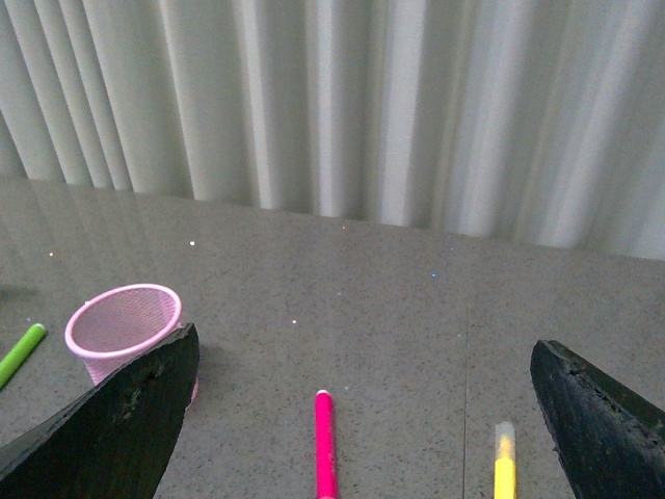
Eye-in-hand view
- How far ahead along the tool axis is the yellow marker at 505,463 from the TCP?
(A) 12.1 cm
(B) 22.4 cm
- A
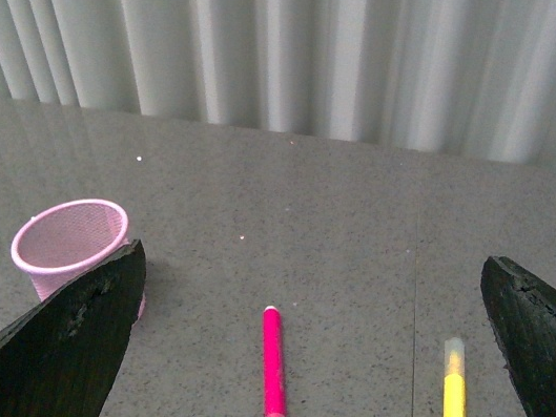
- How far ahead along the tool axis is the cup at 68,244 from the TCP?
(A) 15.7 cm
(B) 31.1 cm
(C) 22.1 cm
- C
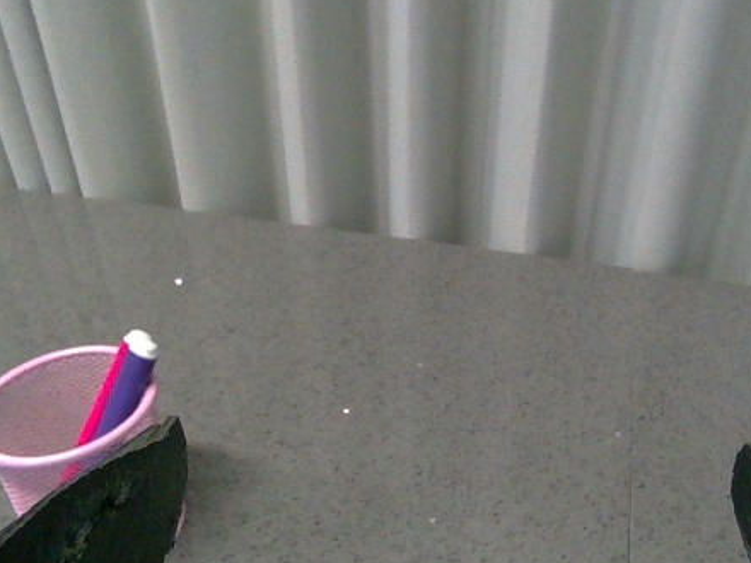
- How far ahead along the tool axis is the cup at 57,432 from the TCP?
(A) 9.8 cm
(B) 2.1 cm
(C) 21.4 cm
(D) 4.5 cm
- C
